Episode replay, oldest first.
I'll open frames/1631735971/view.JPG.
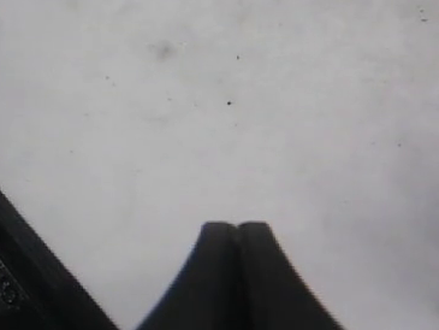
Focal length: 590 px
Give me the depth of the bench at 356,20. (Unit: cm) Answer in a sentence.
The z-distance from the camera to the bench at 356,20 is 22.1 centimeters.
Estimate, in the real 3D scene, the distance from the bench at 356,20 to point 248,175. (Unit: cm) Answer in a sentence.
A straight line from the bench at 356,20 to point 248,175 would be 8.1 centimeters long.
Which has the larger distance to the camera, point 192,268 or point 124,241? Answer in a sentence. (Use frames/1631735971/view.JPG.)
Comparing how far point 192,268 and point 124,241 are from the camera, the farther is point 124,241.
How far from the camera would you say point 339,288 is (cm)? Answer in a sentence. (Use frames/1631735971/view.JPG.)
Looking through the camera, point 339,288 is about 25.2 centimeters away.
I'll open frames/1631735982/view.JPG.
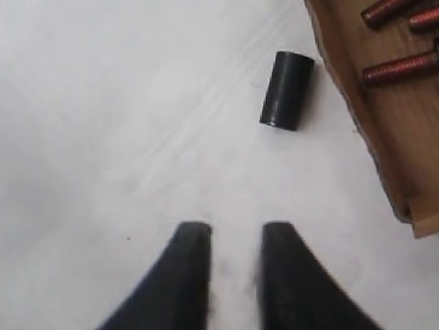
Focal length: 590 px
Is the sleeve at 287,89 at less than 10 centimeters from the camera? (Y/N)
N
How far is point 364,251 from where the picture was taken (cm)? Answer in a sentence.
The camera sees point 364,251 at a depth of 26.0 centimeters.
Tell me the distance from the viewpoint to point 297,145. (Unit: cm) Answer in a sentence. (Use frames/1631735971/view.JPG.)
Point 297,145 appears at a camera distance of 24.4 centimeters.
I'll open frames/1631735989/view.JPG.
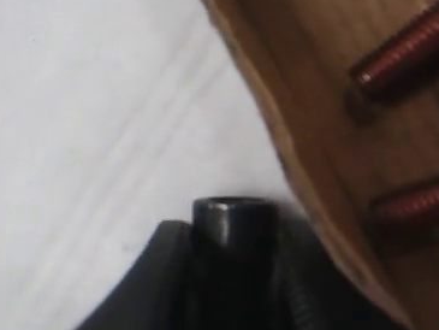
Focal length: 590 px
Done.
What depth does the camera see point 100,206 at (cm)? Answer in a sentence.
In camera coordinates, point 100,206 has a depth of 13.7 centimeters.
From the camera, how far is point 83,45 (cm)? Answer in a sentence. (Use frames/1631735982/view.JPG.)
Point 83,45 appears at a camera distance of 30.8 centimeters.
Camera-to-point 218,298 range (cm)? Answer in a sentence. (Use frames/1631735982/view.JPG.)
Point 218,298 has a depth from the camera of 28.0 centimeters.
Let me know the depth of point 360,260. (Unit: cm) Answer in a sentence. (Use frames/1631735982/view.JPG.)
The distance from the camera to point 360,260 comes out to 26.1 centimeters.
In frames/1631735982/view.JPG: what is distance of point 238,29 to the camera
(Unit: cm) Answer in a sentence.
The distance between the lens and point 238,29 is 28.1 centimeters.
